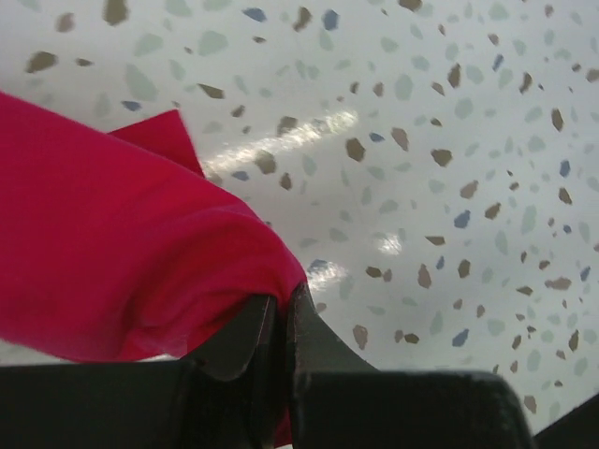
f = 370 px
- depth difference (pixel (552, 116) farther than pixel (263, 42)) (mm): 69
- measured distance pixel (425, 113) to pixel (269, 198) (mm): 147
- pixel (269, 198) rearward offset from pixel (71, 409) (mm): 236
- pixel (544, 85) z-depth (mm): 326
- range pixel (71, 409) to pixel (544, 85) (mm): 405
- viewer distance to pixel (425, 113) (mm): 297
